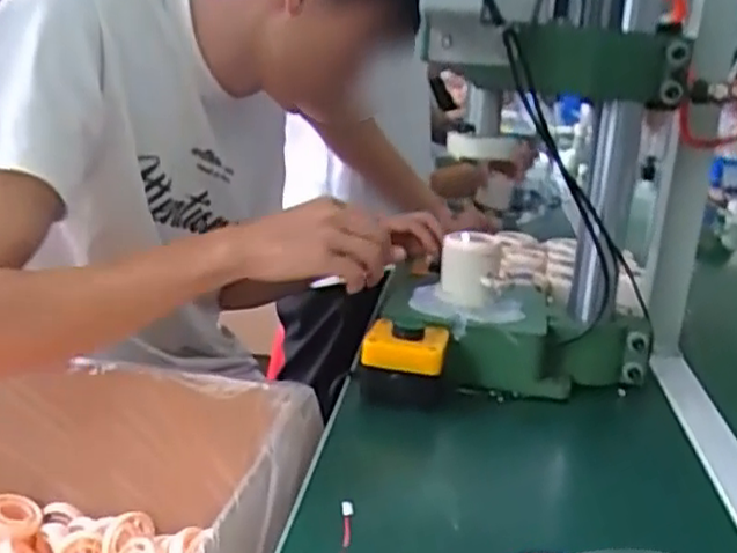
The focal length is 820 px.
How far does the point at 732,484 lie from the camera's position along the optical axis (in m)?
0.754

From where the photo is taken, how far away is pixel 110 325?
0.686 m

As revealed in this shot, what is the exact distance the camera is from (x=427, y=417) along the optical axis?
27.03 inches

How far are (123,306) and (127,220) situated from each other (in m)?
0.171

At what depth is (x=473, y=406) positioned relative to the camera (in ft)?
2.314

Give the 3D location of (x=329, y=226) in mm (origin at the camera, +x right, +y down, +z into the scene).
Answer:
(-34, -43, 702)

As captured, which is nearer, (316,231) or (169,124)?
(316,231)

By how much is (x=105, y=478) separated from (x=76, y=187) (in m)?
0.283

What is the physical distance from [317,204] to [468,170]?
0.840 meters

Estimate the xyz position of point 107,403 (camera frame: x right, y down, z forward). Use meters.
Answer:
(-0.239, 0.116, 0.756)

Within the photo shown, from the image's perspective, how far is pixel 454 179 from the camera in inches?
61.16

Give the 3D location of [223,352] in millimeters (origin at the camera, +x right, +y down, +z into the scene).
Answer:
(-174, 91, 992)

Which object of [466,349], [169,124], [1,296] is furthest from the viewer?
[169,124]

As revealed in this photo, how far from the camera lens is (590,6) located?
776 millimetres

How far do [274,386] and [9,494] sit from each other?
0.305 meters

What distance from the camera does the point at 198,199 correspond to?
0.892 m

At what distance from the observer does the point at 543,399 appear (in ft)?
2.411

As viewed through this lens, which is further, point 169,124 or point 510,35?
point 169,124

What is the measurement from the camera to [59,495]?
2.701 ft

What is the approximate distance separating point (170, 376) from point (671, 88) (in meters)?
0.519

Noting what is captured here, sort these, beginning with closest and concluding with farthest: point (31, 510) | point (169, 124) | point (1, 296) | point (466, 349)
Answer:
point (1, 296) < point (466, 349) < point (31, 510) < point (169, 124)

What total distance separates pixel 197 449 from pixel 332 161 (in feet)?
1.918
